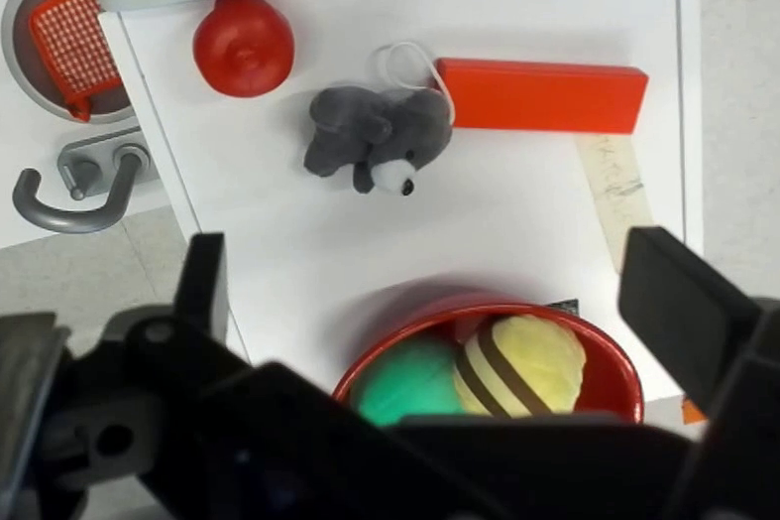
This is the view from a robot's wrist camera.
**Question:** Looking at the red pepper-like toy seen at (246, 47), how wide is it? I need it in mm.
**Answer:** I'd estimate 38 mm.

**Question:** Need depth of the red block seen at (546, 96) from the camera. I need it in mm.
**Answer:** Roughly 325 mm.

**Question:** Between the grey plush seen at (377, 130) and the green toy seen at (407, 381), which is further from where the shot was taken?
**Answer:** That's the green toy.

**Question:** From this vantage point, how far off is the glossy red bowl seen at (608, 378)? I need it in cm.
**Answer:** Somewhere near 36.3 cm.

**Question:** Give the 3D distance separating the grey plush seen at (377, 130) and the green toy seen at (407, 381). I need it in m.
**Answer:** About 0.129 m, straight-line.

